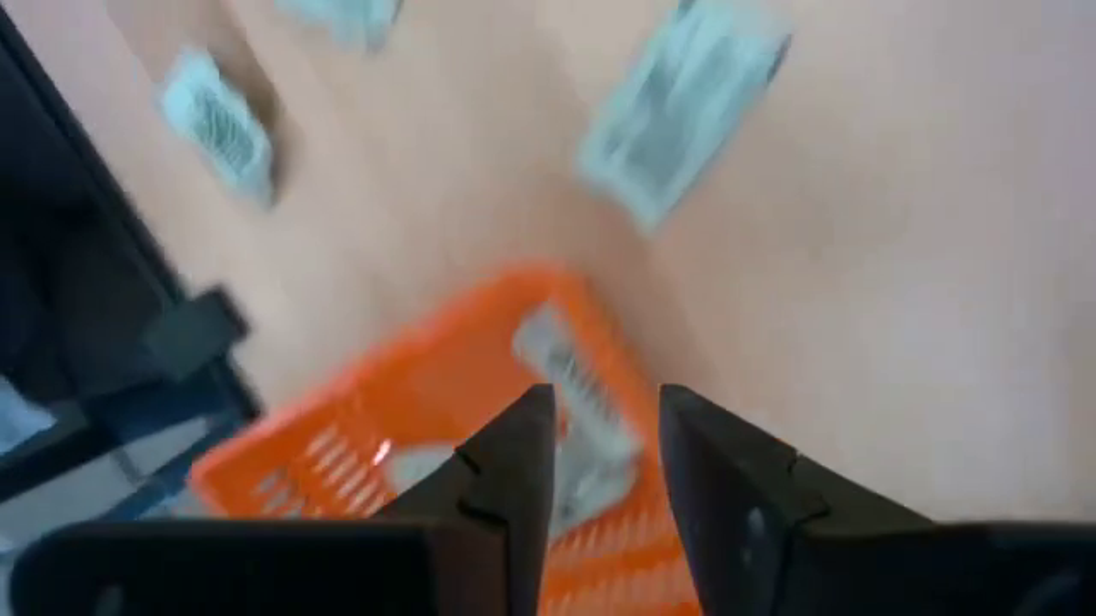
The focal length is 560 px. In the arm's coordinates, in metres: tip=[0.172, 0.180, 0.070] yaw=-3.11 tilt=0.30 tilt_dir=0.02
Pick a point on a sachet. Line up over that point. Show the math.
Sachet: at (572, 385)
Spot straight below the gripper: (655, 292)
Gap right in the picture ≈ -0.026 m
Gap up in the picture ≈ -0.035 m
Picture right, in the arm's axes = (cos(yaw), sin(yaw)) = (cos(-3.11), sin(-3.11)) = (-1.000, -0.032)
Picture up, in the arm's axes = (-sin(yaw), cos(yaw)) = (0.032, -1.000)
Move = gap right × picture right + gap up × picture up = -0.026 × (-1.000, -0.032) + (-0.035) × (0.032, -1.000) = (0.025, 0.036) m
Target = tip + move = (0.172, 0.180) + (0.025, 0.036) = (0.197, 0.216) m
Length of the move = √(0.025² + 0.036²) = 0.044 m
Lined up before the move (within 0.02 m)? 0.044 ≥ 0.02, so no
